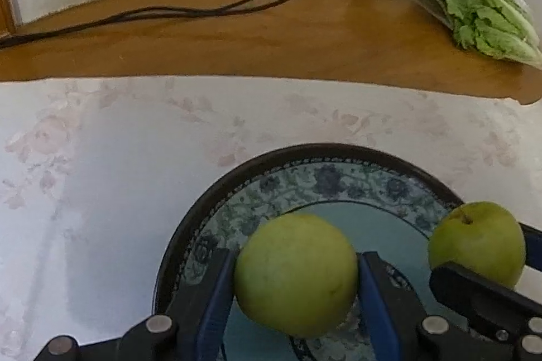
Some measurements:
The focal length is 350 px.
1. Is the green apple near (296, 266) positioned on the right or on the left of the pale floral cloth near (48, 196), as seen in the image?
right
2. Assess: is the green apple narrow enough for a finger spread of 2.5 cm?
No.
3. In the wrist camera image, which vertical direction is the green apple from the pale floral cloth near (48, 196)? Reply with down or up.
down
